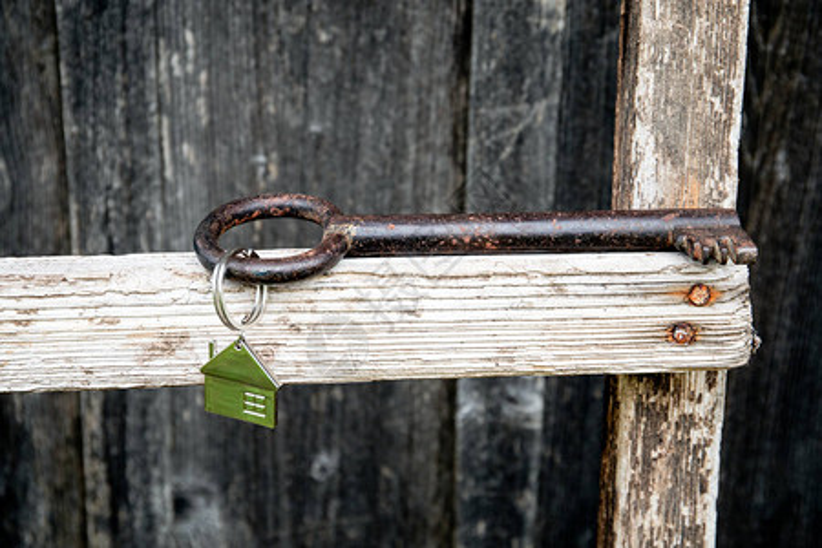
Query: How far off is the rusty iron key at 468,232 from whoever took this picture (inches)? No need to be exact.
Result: 12 inches
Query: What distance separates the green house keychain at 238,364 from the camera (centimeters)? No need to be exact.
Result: 29 centimeters
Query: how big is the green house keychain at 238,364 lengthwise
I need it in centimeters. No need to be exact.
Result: 5 centimeters
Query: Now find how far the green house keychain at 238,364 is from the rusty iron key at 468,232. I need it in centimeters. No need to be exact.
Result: 7 centimeters
